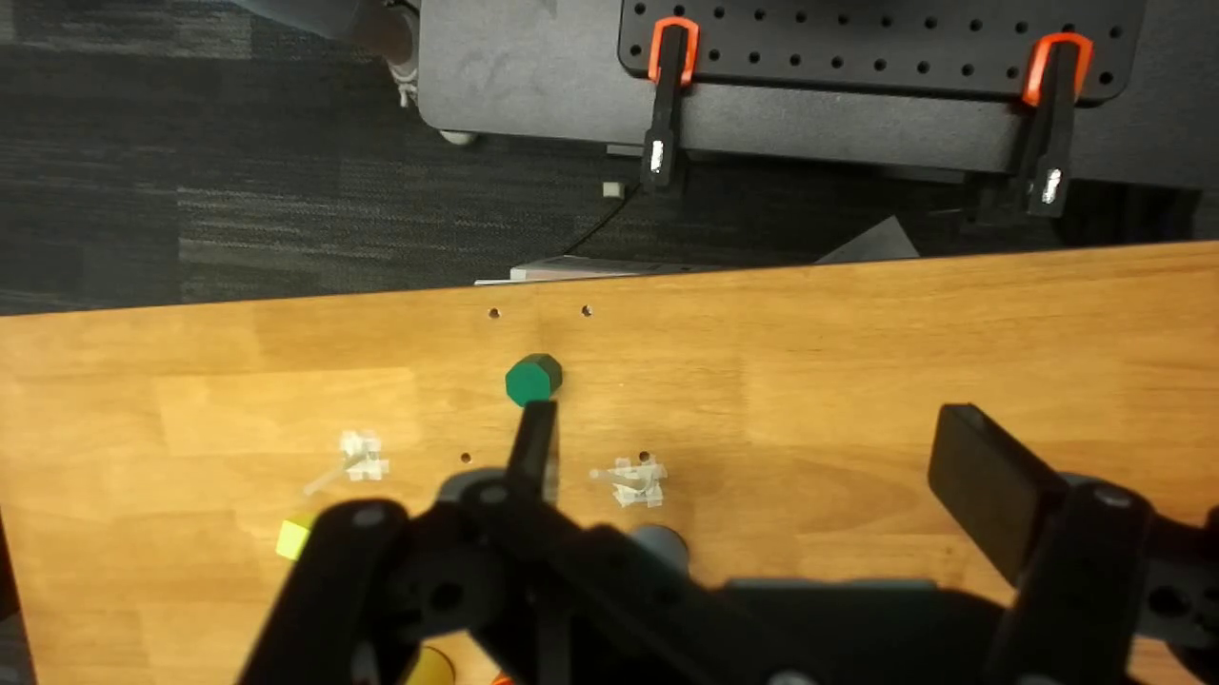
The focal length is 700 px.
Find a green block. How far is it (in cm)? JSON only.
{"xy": [535, 374], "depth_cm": 55.2}
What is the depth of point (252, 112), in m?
1.400
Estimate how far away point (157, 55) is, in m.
1.416
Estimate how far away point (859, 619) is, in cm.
9.0
